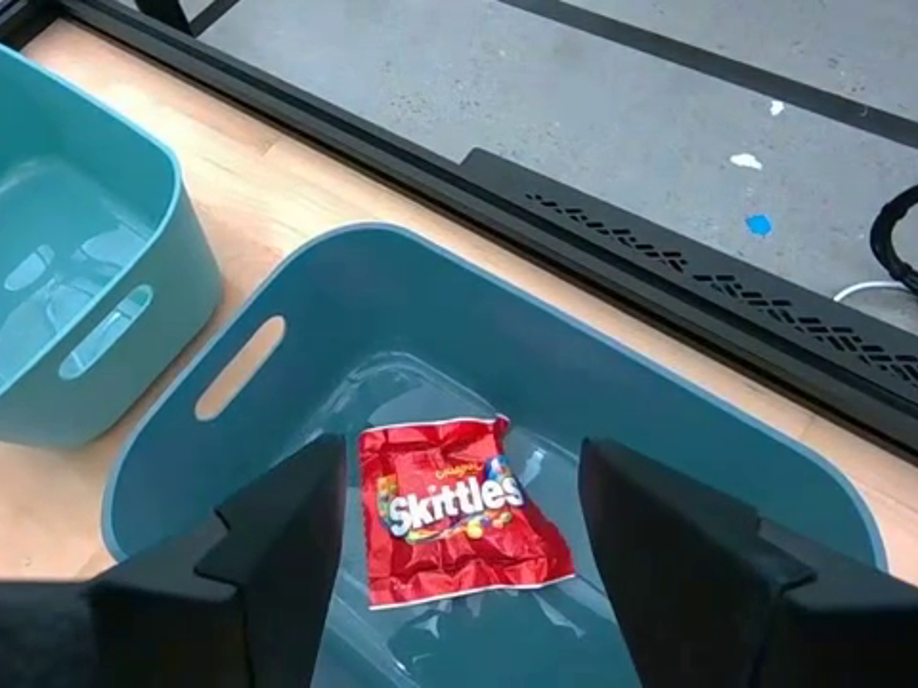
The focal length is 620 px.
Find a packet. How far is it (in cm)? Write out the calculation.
Position in the image: (463, 537)
Opposite edges: (449, 421), (472, 591)
Span in pixels = √((472 - 449)² + (591 - 421)²) = 172 px
Actual span ≈ 6.5 cm
Distance from the camera = focal length · actual span / span in pixels = 620 · 6.5 / 172 = 23.4 cm
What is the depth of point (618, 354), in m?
0.192
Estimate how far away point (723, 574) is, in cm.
6.6
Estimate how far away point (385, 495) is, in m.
0.251
